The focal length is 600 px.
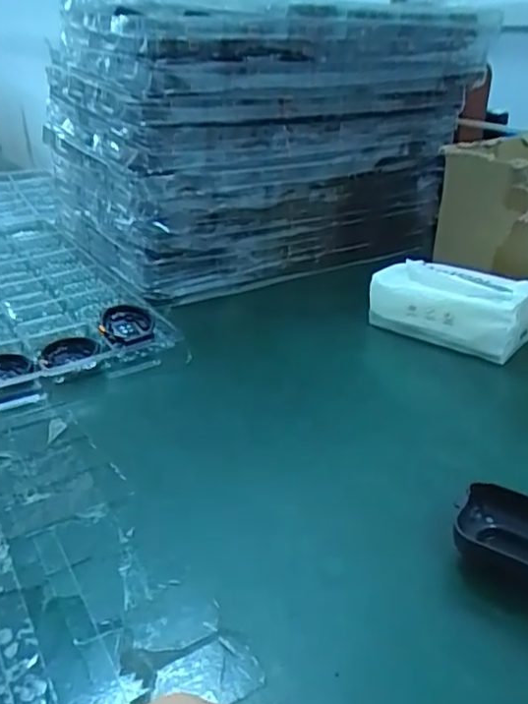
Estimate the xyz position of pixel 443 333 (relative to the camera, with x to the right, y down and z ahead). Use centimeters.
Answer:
(16.9, -1.7, 55.9)

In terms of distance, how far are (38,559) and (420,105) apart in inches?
25.60

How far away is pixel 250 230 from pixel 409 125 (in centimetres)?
24.8

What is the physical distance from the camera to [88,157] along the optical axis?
64.9 cm

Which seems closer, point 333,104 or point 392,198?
point 333,104

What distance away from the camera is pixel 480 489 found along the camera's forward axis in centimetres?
34.9

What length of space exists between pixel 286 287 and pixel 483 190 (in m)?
0.240

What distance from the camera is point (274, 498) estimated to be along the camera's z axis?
1.243 feet

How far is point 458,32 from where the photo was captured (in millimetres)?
718

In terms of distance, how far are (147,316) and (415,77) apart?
43.1 cm

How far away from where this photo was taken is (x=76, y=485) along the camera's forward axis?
384 millimetres

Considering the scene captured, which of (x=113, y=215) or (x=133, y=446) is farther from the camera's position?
(x=113, y=215)

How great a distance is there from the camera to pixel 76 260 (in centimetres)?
74.4

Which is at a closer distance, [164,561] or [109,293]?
[164,561]

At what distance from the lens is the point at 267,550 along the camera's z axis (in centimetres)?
34.6

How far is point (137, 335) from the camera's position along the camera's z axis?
542mm

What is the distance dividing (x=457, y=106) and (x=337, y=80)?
223 millimetres

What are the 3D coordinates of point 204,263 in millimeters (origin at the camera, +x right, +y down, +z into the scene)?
(-66, -98, 655)

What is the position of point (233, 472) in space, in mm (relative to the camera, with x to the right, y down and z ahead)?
(-21, 81, 402)

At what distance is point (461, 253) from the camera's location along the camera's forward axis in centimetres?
68.6

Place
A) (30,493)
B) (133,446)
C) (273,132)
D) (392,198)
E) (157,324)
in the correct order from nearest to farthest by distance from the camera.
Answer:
(30,493) → (133,446) → (157,324) → (273,132) → (392,198)

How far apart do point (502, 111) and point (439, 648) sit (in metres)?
1.028

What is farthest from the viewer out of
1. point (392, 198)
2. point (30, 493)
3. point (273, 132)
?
point (392, 198)
